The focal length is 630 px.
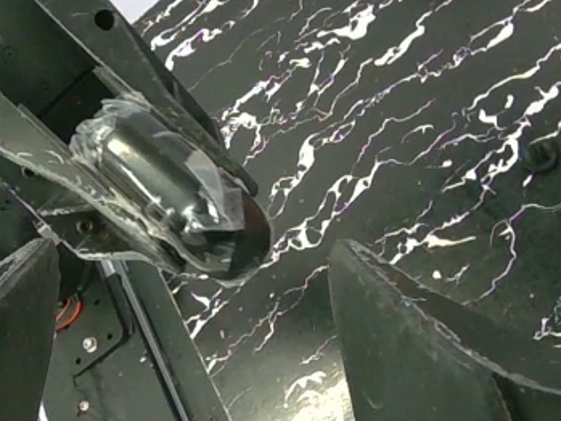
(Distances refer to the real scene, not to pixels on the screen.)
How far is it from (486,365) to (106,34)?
170mm

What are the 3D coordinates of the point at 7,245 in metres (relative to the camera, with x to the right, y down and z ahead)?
(-0.228, 0.030, 0.505)

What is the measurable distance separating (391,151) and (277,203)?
108mm

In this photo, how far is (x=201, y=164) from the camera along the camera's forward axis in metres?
0.163

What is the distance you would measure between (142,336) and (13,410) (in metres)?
0.475

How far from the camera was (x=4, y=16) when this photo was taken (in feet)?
0.694

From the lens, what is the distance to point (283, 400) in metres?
0.498

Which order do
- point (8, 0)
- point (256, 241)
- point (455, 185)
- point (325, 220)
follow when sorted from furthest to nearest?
1. point (325, 220)
2. point (455, 185)
3. point (8, 0)
4. point (256, 241)

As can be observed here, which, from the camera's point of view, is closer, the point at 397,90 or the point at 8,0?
the point at 8,0

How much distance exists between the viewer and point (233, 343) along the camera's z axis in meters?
0.533

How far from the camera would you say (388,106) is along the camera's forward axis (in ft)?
1.827

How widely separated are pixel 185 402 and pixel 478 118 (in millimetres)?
333

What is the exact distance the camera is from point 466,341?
0.087m

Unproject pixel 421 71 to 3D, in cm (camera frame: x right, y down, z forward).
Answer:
(12.1, -12.1, 55.6)

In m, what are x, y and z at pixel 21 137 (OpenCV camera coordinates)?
(-0.083, -0.023, 0.193)

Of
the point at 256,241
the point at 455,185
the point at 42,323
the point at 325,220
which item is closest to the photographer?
the point at 42,323

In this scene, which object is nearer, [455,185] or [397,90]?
[455,185]

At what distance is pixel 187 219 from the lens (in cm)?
15.9

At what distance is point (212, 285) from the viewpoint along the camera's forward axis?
0.563m

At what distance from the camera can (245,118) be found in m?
0.618

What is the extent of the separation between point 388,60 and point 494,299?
9.10 inches

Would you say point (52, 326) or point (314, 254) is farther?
point (314, 254)
